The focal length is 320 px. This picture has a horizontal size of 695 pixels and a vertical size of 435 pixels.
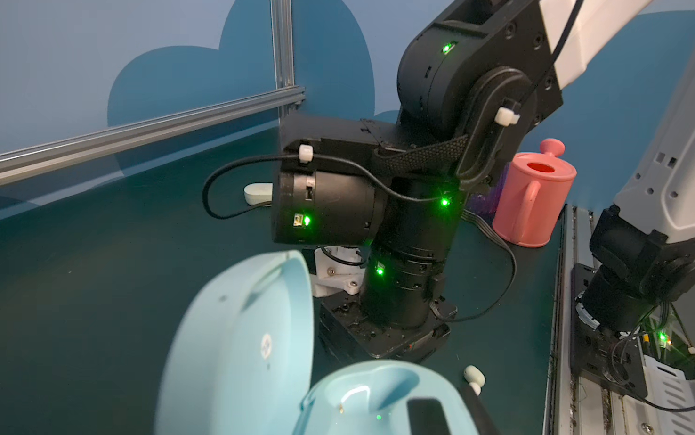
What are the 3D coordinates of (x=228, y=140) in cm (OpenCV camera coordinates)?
(-27.3, -16.5, 77.2)

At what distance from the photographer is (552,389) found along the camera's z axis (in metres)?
0.310

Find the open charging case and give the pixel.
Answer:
[372, 426]

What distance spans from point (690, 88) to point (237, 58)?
29.55 inches

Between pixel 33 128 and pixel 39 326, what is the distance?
303 mm

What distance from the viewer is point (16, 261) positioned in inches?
16.93

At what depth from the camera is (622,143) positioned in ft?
1.746

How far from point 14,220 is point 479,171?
25.06 inches

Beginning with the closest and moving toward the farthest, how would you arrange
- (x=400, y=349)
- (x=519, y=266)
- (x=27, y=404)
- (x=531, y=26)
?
(x=531, y=26) → (x=400, y=349) → (x=27, y=404) → (x=519, y=266)

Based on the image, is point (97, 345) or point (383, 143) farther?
point (97, 345)

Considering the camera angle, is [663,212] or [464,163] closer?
[464,163]

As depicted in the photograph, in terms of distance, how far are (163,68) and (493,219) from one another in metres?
0.651

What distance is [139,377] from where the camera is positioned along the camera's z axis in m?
0.313

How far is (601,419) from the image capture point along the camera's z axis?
281mm

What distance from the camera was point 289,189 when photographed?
0.181m

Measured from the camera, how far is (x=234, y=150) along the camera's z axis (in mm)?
739

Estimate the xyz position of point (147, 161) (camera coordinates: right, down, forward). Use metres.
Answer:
(-0.374, -0.097, 0.642)

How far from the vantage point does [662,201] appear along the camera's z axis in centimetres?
26.7
